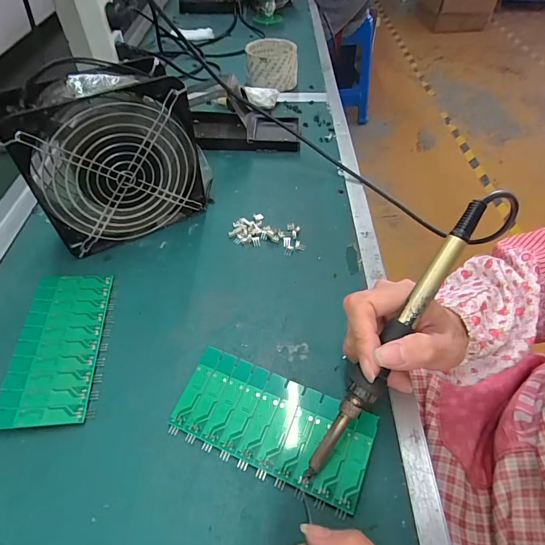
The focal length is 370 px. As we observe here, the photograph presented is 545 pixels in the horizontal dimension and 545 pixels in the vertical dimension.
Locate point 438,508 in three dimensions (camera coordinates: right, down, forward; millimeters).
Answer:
(106, 151, 237)

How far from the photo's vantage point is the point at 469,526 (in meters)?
0.352

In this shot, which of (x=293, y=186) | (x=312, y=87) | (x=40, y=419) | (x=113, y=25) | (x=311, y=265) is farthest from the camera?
(x=312, y=87)

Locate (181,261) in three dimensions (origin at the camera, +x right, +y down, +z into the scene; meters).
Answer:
(-0.093, -0.011, 0.378)

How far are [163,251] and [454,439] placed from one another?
0.363 metres

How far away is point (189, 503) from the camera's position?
241 mm

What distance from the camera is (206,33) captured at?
0.788m

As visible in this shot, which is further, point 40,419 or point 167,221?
point 167,221

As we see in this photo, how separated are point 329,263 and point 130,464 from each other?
0.242 m

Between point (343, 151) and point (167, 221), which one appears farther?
point (343, 151)

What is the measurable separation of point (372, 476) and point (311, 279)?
0.576 ft

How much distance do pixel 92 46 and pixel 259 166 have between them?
30.8cm

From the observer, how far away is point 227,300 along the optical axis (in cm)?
34.5

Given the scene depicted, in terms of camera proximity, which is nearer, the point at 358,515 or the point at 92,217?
the point at 358,515

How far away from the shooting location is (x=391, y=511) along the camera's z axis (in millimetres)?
238

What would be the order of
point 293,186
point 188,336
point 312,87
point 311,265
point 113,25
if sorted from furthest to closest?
point 312,87
point 113,25
point 293,186
point 311,265
point 188,336

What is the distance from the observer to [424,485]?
0.807 ft

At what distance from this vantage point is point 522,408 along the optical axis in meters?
0.372

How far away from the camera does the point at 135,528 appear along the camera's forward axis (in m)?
0.233

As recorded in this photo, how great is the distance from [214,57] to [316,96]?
0.248 m

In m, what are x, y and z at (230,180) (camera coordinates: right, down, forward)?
(-0.052, -0.115, 0.463)

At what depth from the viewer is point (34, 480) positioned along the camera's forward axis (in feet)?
0.817

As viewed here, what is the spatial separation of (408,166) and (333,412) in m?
1.820
